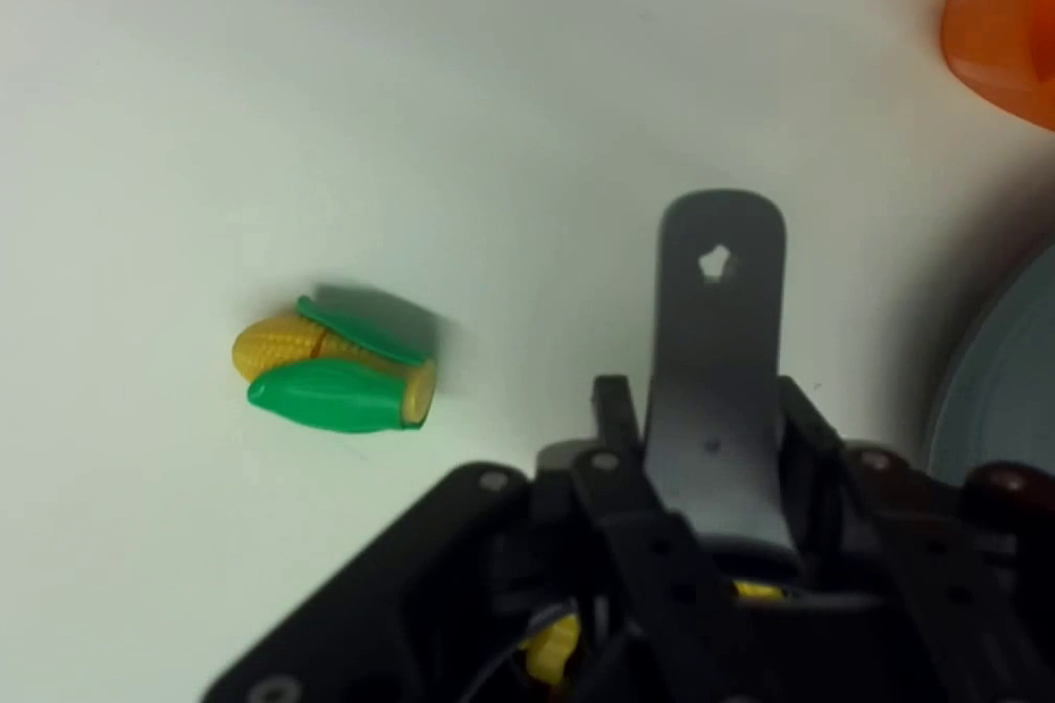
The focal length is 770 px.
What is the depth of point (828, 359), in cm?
31.1
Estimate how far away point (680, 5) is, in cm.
27.5
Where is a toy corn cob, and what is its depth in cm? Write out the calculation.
Location: (337, 379)
Opposite edges: (240, 333), (426, 414)
Span in pixels = sqrt((426 - 240)^2 + (414 - 333)^2) = 203 px
True span ≈ 7.8 cm
Depth = focal length * true span / span in pixels = 770 * 7.8 / 203 = 29.6 cm
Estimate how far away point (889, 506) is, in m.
0.11
